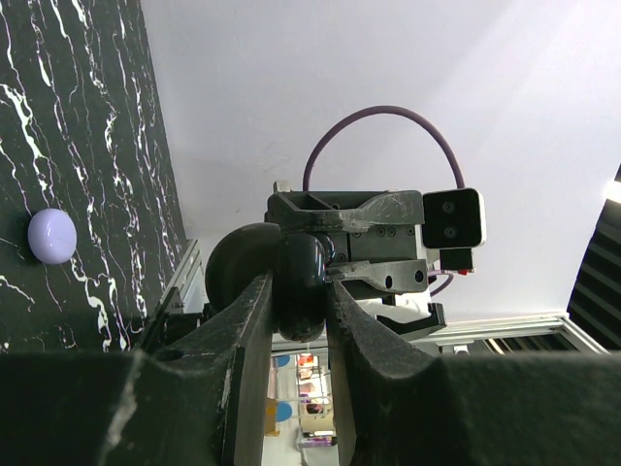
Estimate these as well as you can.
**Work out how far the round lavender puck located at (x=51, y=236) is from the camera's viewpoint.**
The round lavender puck located at (x=51, y=236) sits about 0.322 meters away.

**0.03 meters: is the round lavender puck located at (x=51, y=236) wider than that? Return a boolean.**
true

